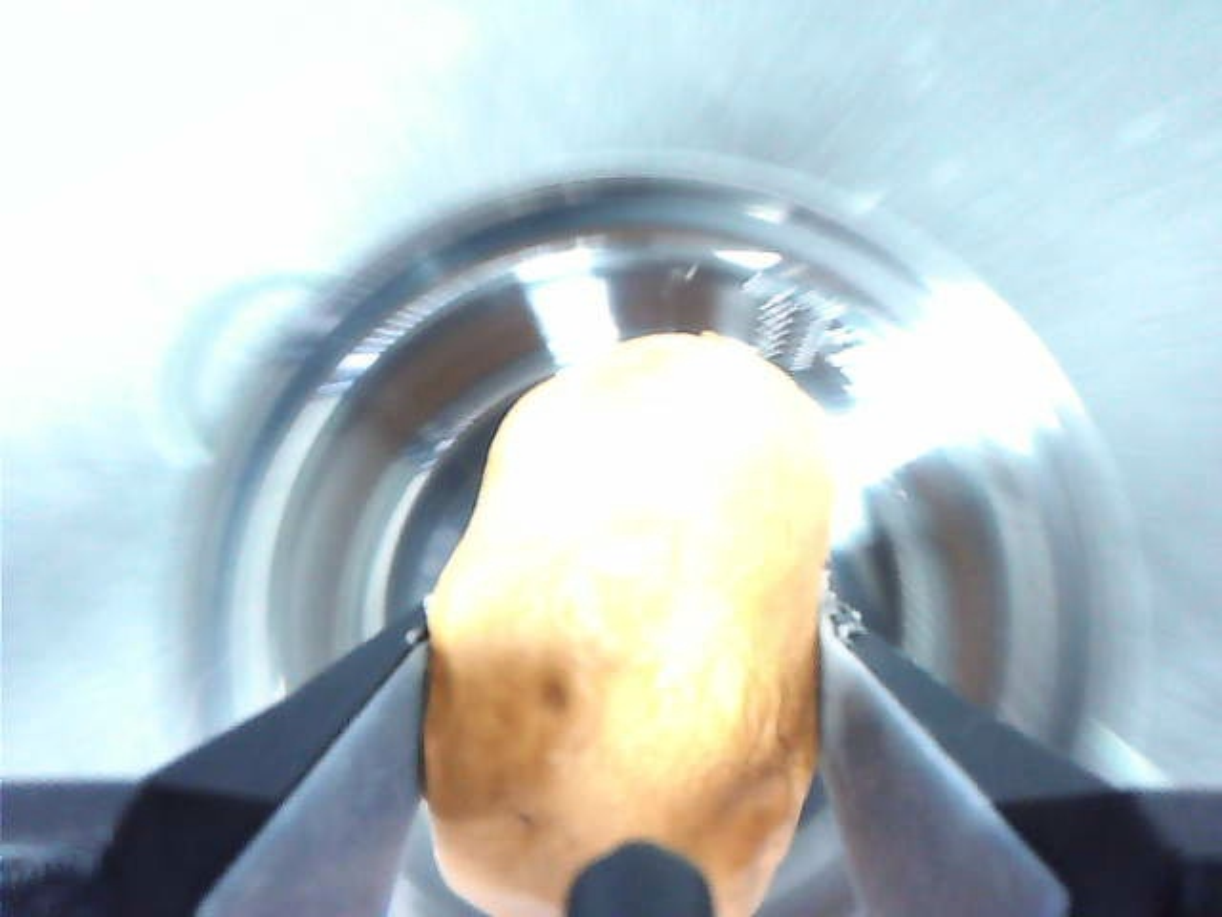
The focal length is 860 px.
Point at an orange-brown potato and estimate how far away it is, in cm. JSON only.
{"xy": [625, 600], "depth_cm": 10.8}
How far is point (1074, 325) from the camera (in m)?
0.358
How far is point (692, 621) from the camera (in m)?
0.108
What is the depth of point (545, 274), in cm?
26.1
